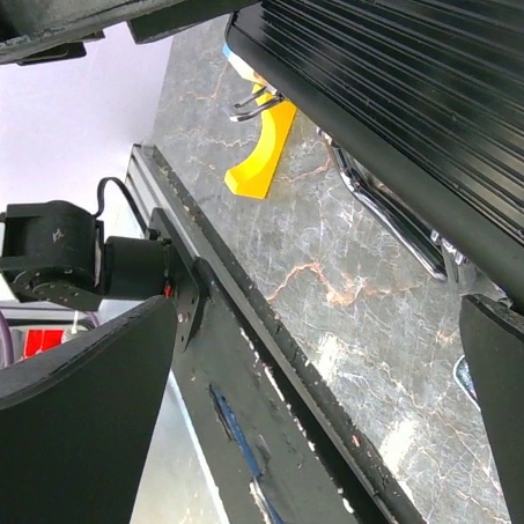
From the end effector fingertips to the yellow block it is 8.8 in.
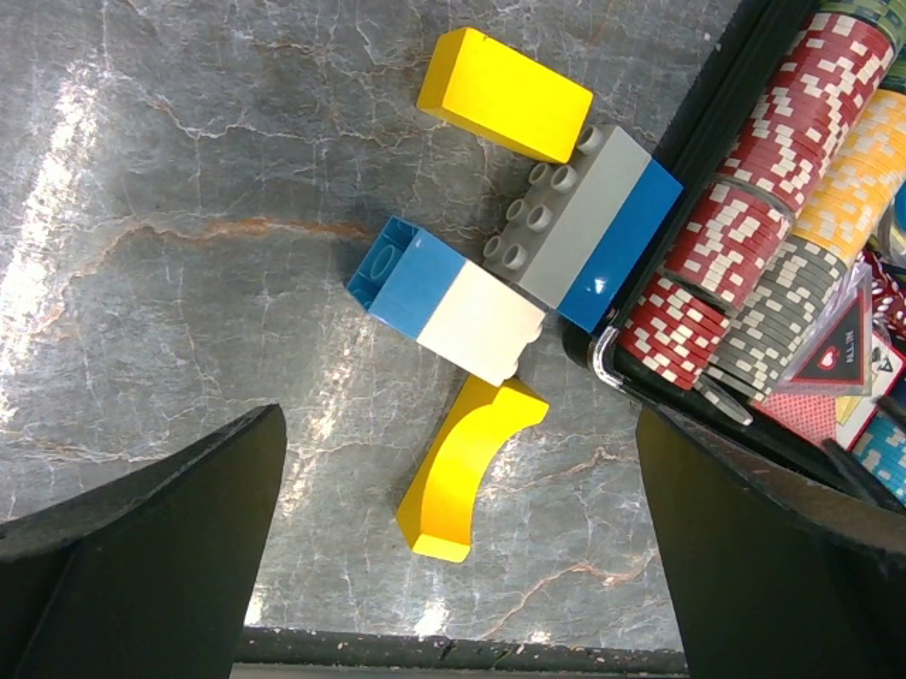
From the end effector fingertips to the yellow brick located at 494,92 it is 4.2 in.
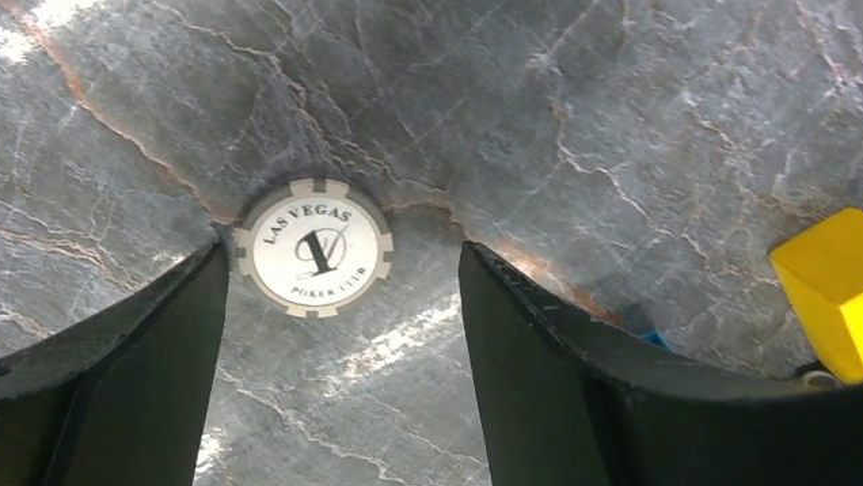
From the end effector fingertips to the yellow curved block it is 5.0 in.
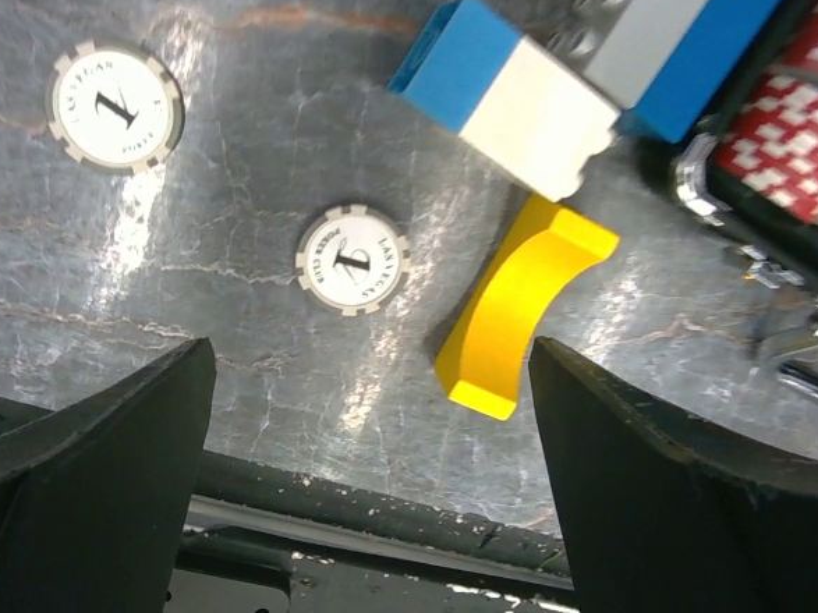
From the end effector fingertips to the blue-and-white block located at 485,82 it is 3.2 in.
